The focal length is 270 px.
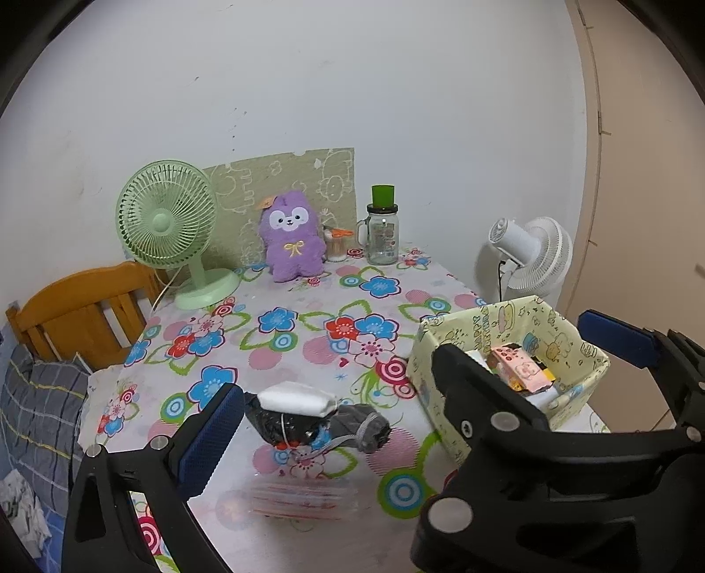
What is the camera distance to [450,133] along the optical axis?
636 mm

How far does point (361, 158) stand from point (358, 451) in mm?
653

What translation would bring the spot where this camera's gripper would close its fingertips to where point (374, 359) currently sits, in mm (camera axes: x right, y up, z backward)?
(27, -39, -251)

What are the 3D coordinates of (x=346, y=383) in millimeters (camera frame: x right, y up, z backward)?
(-12, -98, -344)

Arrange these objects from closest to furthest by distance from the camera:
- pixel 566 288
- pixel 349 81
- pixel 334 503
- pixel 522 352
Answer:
pixel 334 503 < pixel 522 352 < pixel 349 81 < pixel 566 288

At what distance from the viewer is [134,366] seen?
0.362m

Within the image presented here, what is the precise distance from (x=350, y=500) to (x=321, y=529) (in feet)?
0.138

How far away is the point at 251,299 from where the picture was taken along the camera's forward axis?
1.770ft

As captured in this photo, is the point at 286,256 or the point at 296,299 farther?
the point at 286,256

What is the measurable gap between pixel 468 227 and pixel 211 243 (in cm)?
78.3

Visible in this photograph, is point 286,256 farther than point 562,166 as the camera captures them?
No

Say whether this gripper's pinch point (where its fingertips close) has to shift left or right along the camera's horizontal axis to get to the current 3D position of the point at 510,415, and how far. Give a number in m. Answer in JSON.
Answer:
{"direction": "right", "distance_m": 0.037}

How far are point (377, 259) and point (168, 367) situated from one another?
503mm

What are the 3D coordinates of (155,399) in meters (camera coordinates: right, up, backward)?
(-0.300, -0.137, -0.309)

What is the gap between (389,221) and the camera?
0.593 m

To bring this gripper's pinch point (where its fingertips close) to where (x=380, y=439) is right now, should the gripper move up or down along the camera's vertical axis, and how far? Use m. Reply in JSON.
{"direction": "down", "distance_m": 0.095}

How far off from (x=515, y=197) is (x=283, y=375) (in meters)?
0.938

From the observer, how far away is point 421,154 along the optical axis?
2.153 feet

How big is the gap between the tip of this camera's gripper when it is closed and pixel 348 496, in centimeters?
15.4

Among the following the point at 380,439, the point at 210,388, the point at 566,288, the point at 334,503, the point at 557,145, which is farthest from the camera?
the point at 566,288

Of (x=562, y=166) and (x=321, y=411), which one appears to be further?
(x=562, y=166)

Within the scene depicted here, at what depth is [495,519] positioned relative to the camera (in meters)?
0.033

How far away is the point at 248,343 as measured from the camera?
42.1 cm

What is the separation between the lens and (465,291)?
0.532m

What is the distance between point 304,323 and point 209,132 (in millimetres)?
528

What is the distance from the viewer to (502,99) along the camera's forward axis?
1.933 feet

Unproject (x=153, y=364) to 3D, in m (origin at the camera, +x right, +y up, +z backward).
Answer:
(-0.350, -0.098, -0.370)
